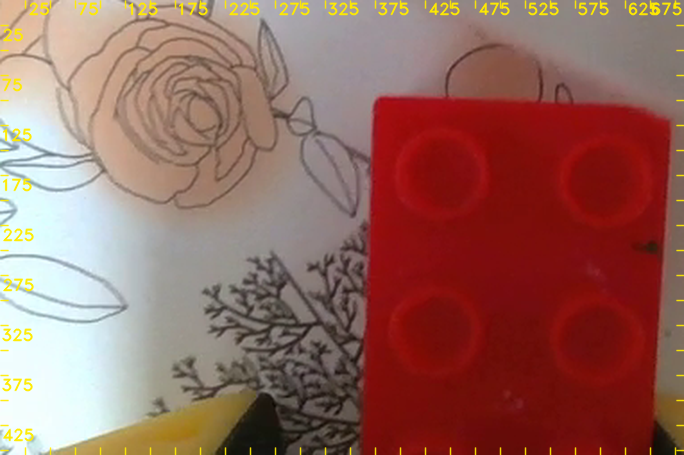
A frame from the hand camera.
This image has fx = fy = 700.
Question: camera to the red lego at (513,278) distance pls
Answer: 0.072 m

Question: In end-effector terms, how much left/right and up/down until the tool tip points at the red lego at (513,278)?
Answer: 0.006 m to the right, then 0.030 m up

